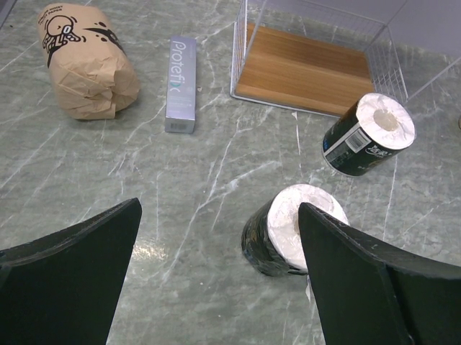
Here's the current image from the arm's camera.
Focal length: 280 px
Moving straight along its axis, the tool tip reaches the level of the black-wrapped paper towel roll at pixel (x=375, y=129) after 0.226 metres.
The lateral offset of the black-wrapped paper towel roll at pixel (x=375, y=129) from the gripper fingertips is 0.212 metres right.
